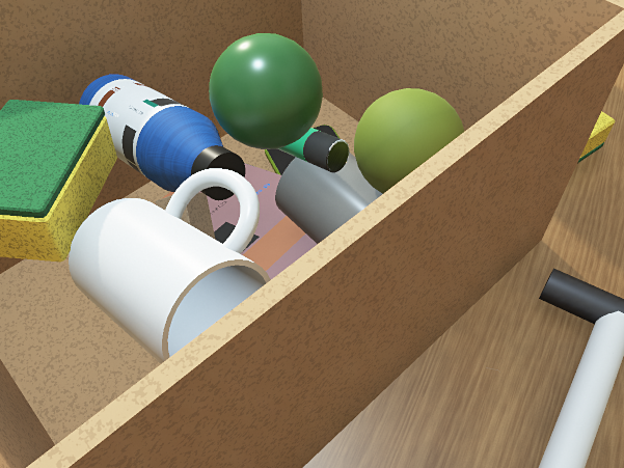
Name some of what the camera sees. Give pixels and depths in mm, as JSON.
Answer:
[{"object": "ball", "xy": [403, 135], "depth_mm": 325}, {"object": "mug", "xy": [164, 263], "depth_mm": 278}, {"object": "sponge", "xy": [28, 181], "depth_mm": 306}, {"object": "hammer", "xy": [603, 363], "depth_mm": 411}]

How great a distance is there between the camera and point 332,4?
521 millimetres

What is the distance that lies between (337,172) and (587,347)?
22.5 centimetres

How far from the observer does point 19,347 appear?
1.506ft

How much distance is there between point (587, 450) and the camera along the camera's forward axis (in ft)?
1.247

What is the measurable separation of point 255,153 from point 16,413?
0.311 metres

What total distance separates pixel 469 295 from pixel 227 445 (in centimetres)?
23.2

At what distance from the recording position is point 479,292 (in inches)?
17.99

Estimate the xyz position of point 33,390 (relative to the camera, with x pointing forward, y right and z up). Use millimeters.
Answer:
(437, -205, -115)

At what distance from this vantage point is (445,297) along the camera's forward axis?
396 millimetres

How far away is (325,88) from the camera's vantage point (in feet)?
1.994

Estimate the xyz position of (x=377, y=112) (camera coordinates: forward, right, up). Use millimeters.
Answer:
(337, 37, 69)

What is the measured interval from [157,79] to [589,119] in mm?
332

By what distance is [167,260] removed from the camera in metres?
0.279

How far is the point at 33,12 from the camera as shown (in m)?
0.390
